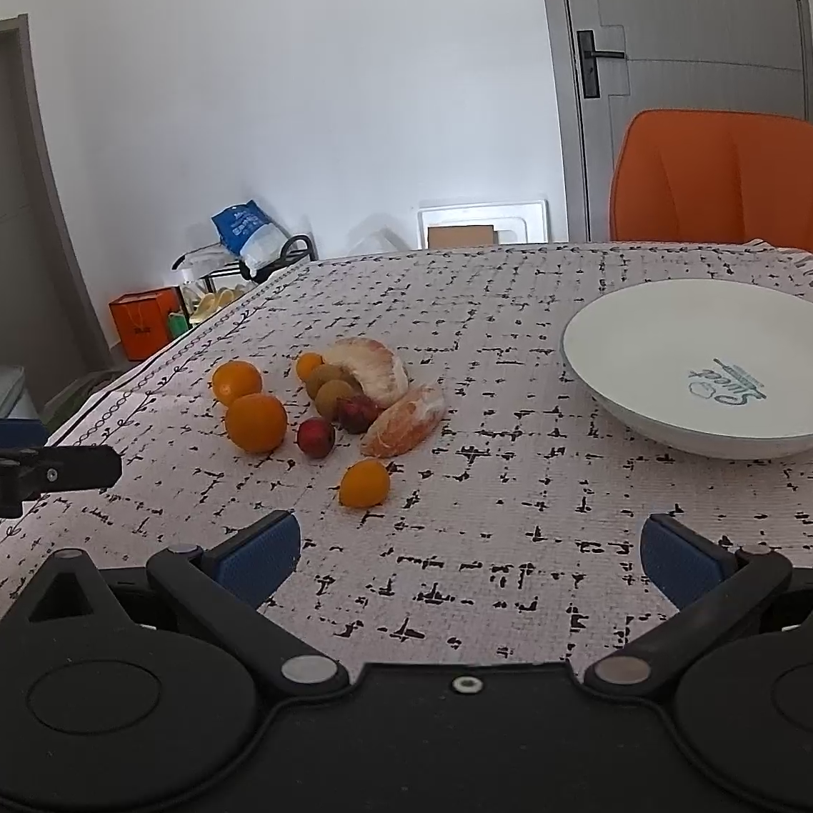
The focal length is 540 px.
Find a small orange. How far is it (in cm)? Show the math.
Position in the image: (365, 483)
Opposite edges: (339, 483), (390, 483)
Size in pixels = 390 - 339 = 51 px
Actual size ≈ 2.7 cm
Distance = focal length × actual size / size in pixels = 540 × 2.7 / 51 = 28.6 cm
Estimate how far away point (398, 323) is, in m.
0.454
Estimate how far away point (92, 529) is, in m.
0.270
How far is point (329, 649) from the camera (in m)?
0.196
